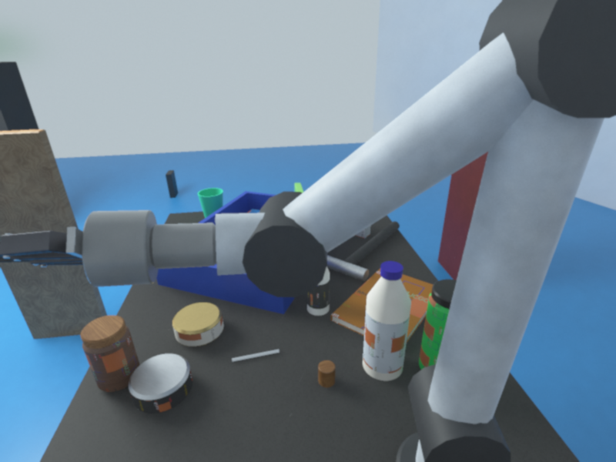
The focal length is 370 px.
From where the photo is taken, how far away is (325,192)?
0.302 metres

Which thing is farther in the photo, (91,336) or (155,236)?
(91,336)

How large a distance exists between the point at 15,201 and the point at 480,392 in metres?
1.801

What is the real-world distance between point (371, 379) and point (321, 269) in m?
0.314

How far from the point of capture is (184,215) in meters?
1.138

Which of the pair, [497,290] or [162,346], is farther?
[162,346]

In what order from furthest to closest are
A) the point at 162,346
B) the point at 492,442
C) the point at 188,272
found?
1. the point at 188,272
2. the point at 162,346
3. the point at 492,442

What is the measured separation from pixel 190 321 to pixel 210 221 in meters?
0.349

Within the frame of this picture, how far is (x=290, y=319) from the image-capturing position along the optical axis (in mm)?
693

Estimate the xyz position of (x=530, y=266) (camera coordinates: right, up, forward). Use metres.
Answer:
(0.154, -0.024, 0.255)

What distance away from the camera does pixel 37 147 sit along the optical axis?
55.75 inches

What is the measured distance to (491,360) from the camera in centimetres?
29.6

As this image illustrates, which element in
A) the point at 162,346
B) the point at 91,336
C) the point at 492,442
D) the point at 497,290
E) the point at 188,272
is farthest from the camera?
the point at 188,272

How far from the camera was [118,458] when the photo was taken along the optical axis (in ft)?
1.518

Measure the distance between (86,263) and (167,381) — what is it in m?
0.296

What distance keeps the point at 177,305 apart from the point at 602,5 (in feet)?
2.418

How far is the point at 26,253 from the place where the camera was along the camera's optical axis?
0.930ft

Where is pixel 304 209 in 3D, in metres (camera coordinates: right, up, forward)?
(-0.003, 0.018, 0.316)

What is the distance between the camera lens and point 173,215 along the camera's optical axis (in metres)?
1.135

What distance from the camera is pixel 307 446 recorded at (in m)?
0.472

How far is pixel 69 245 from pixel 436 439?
351 millimetres

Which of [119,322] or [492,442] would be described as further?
[119,322]

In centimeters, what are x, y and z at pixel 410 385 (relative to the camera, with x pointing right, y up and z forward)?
(11.3, -16.9, 40.5)
